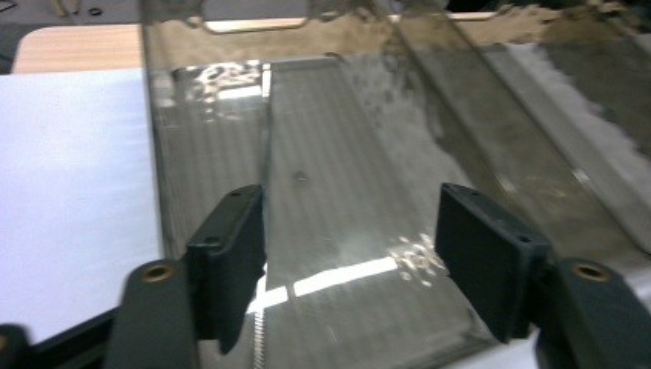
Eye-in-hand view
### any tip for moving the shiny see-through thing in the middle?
Hold it by a rim and lift gently, without squeezing hard, in case the clear wall flexes or cracks.

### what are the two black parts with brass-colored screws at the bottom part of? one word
Gripper

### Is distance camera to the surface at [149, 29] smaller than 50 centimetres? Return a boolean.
true

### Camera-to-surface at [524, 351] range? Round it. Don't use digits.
nineteen centimetres

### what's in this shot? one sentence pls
Two dark gripper fingers are over a shiny, see-through grey container with a ridged bottom, with a white surface to its left.

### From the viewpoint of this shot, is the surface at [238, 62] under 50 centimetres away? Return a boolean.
true

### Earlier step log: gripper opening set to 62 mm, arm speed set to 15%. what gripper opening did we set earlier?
The gripper opening was set to 62 mm.

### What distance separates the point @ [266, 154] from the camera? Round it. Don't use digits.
twenty-four centimetres

